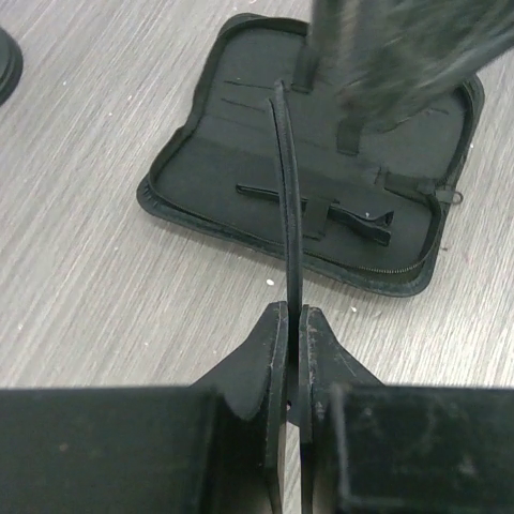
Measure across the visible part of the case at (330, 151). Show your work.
True size: about 22.3 cm
Opposite edges: (193, 103), (461, 197)
Apparent size = sqrt((461 - 193)^2 + (197 - 103)^2) = 284 px
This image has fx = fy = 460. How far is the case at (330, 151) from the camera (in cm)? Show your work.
Distance from the camera = focal length * true size / apparent size = 460 * 22.3 / 284 = 36.1 cm
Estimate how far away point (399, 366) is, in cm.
30.6
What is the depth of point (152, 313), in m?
0.33
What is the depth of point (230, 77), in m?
0.37
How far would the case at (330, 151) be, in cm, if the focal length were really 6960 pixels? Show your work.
Distance from the camera = focal length * true size / apparent size = 6960 * 22.3 / 284 = 546.5 cm
